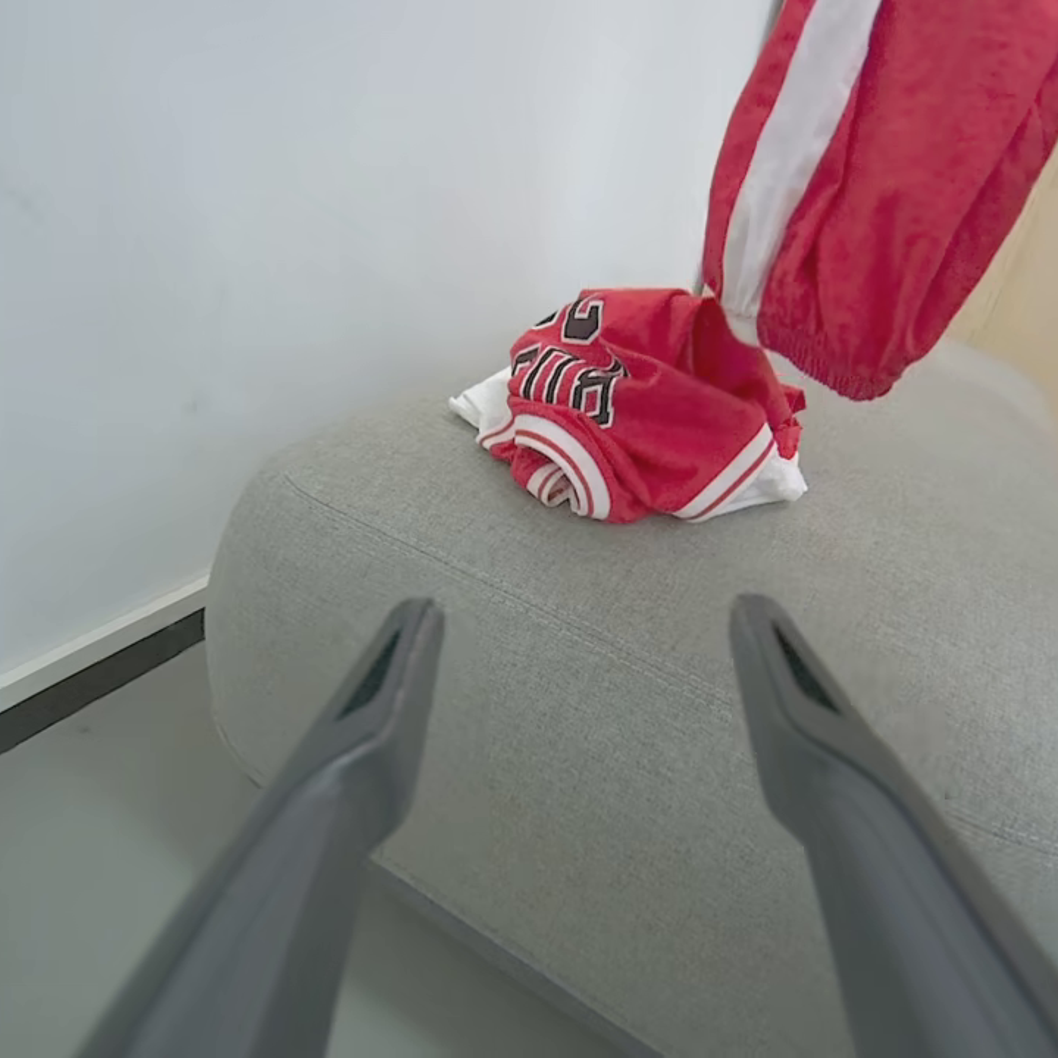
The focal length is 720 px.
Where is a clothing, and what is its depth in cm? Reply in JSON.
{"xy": [637, 409], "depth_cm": 38.0}
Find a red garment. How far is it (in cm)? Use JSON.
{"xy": [911, 93], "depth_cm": 24.6}
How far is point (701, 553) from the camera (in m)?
0.391
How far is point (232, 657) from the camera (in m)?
0.449
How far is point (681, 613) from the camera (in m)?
0.362
